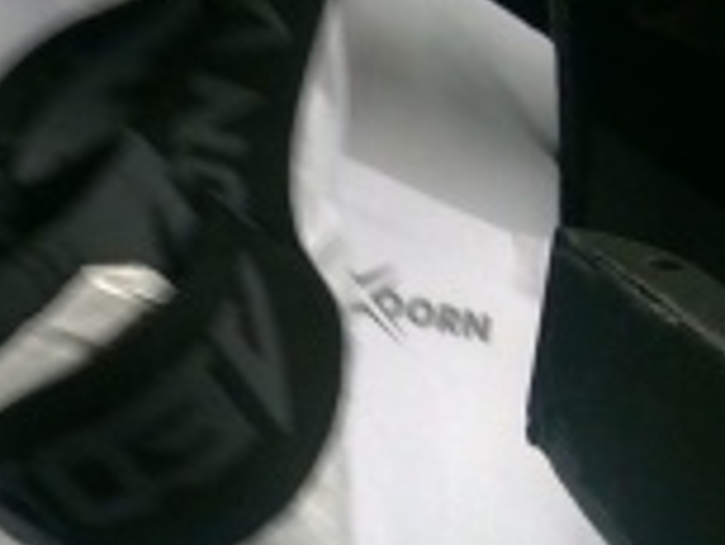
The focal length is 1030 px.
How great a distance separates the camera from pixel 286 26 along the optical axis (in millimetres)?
192

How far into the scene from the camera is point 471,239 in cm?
32.0

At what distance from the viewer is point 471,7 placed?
432mm

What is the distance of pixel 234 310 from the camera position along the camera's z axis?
149mm

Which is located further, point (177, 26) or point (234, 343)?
point (177, 26)

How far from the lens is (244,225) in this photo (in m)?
0.161

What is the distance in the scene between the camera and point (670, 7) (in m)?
0.335

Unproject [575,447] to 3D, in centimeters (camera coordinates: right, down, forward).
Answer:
(1.9, 1.6, 10.3)

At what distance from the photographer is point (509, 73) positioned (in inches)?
16.30

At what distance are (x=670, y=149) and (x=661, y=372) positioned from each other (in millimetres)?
354

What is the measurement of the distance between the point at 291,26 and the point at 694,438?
0.414ft

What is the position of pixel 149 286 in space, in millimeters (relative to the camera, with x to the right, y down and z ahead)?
(-32, 2, 152)

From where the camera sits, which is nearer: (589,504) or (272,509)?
(589,504)

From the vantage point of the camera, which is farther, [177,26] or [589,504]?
[177,26]

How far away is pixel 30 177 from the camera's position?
0.168 metres

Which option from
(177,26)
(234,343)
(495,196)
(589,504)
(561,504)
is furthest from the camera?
(495,196)

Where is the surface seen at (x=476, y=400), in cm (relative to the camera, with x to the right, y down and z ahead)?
(2.7, 3.2, 27.2)

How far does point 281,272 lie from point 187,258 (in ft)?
0.048

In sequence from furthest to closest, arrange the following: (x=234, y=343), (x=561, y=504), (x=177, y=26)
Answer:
(x=561, y=504)
(x=177, y=26)
(x=234, y=343)

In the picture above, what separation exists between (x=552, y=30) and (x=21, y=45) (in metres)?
0.265

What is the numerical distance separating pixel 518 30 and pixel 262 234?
309 mm

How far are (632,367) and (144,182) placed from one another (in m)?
0.092

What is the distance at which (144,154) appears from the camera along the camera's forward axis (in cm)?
16.7
